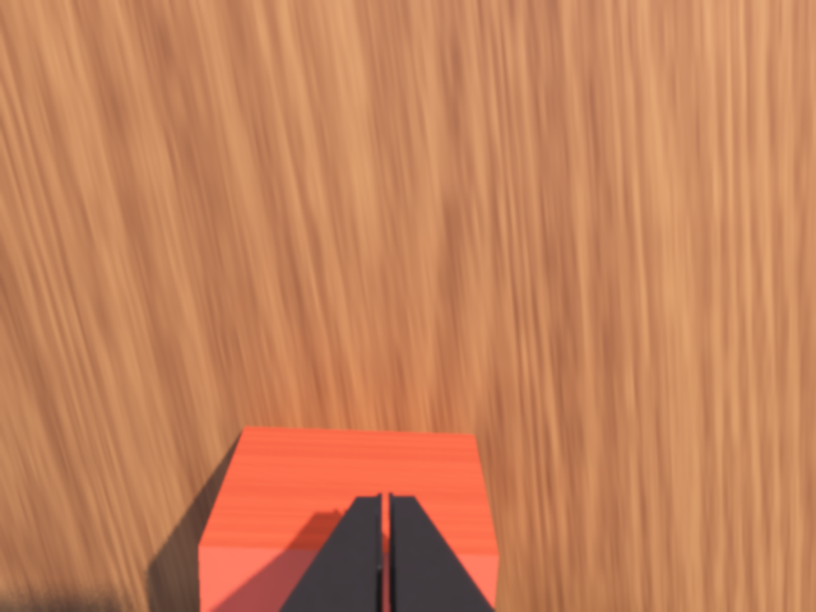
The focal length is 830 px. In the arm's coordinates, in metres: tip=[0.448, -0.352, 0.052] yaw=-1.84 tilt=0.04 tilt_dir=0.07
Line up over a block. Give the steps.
Block: pixel (313, 492)
Where the gripper would land: (387, 408)
Gap right in the picture ≈ -0.015 m
Gap up in the picture ≈ -0.005 m
Picture right, in the arm's axes = (cos(yaw), sin(yaw)) = (cos(-1.84), sin(-1.84)) = (-0.266, -0.964)
Picture up, in the arm's axes = (-sin(yaw), cos(yaw)) = (0.964, -0.266)
Move = gap right * picture right + gap up * picture up = -0.015 * (-0.266, -0.964) + (-0.005) * (0.964, -0.266) = (-0.001, 0.016) m
Goal = tip + move = (0.448, -0.352) + (-0.001, 0.016) = (0.447, -0.336) m
Length of the move = sqrt((-0.001)^2 + 0.016^2) = 0.016 m
Lined up before moving (within 0.02 m)? 0.016 < 0.02, so yes
